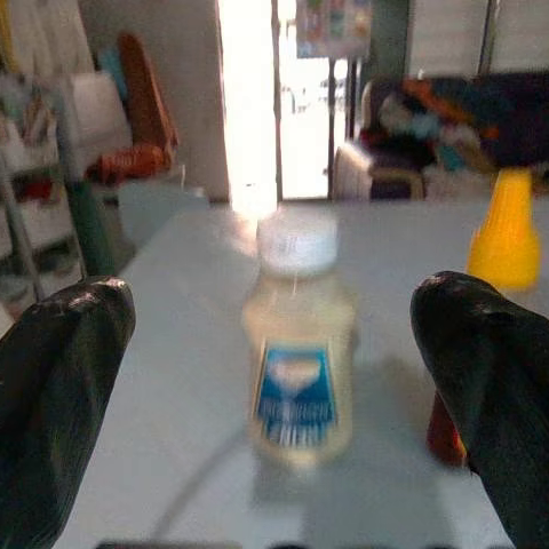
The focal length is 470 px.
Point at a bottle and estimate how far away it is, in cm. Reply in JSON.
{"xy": [300, 313], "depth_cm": 23.0}
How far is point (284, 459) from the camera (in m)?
0.27
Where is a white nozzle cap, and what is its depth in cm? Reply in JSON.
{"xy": [296, 240], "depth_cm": 21.6}
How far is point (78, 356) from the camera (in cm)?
7.4
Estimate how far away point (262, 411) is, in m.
0.26
